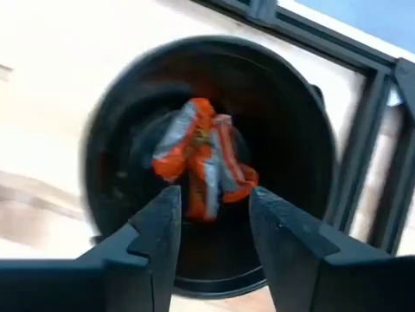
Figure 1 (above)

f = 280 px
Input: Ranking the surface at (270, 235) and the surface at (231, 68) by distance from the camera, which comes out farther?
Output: The surface at (231, 68).
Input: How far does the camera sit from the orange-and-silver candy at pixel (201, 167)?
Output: Approximately 23.9 cm.
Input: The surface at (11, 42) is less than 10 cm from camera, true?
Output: No.
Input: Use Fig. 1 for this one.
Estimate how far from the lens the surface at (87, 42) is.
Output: Approximately 25.7 cm.
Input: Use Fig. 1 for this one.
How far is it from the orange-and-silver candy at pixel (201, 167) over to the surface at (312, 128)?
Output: Approximately 9.6 cm.
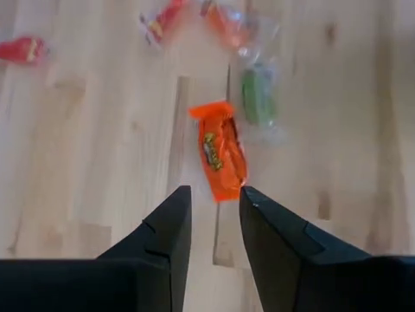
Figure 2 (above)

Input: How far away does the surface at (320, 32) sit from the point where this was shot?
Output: Approximately 24.0 cm.
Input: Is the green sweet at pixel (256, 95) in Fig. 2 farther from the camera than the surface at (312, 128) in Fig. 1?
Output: Yes.
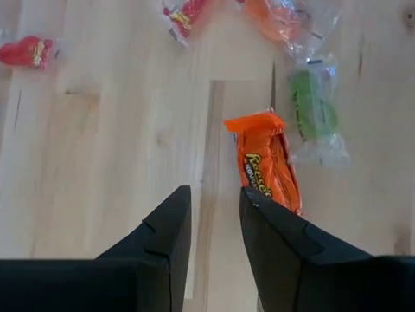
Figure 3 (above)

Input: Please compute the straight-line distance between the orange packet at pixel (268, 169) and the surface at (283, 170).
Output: Approximately 1.4 cm.
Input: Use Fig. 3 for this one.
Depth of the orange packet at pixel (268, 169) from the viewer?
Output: Approximately 17.2 cm.
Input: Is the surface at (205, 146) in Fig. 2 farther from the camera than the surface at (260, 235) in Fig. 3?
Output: Yes.
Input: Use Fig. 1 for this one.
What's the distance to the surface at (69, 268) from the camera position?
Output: Approximately 3.3 cm.
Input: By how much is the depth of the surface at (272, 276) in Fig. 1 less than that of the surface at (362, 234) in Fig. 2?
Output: 12.8 cm.
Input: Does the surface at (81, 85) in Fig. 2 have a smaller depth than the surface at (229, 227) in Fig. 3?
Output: No.
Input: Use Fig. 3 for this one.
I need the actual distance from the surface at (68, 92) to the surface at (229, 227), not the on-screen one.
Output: Approximately 16.6 cm.
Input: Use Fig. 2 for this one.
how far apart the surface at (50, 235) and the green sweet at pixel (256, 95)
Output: Approximately 21.2 cm.
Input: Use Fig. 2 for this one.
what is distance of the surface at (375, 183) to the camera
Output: Approximately 21.9 cm.
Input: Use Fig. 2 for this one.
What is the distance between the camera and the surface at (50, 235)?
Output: Approximately 24.0 cm.
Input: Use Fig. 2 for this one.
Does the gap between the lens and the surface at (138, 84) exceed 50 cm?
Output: No.
